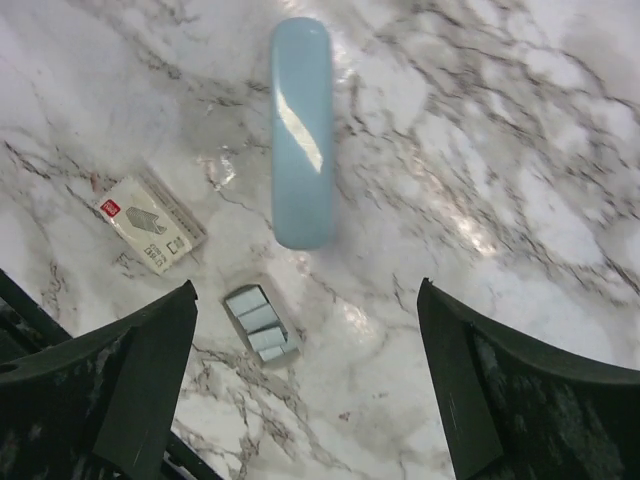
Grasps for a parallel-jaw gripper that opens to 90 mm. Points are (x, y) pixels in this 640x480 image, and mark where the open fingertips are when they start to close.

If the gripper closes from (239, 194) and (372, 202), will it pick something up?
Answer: Yes

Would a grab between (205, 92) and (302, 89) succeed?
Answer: No

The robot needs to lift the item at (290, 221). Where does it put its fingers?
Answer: [[257, 135], [354, 134]]

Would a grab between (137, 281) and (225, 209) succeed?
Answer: Yes

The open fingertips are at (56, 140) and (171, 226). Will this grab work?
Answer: No

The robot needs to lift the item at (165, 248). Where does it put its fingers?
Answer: [[125, 247], [187, 190]]

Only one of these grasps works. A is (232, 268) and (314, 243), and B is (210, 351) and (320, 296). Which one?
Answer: B

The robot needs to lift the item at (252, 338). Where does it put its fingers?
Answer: [[229, 267], [282, 372]]

